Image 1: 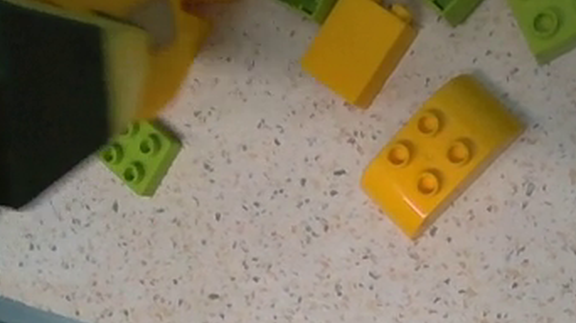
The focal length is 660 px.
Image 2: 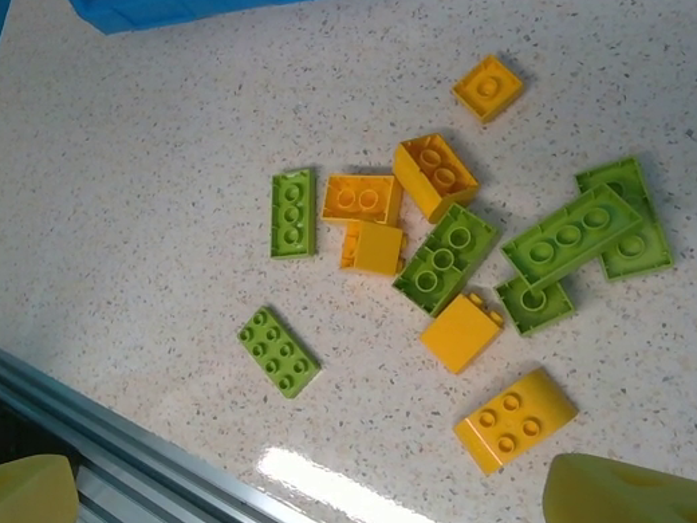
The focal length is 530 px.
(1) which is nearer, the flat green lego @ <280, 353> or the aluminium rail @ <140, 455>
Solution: The flat green lego.
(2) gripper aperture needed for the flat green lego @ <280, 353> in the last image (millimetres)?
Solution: 34 mm.
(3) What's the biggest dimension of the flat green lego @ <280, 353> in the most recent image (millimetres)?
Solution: 63 mm.
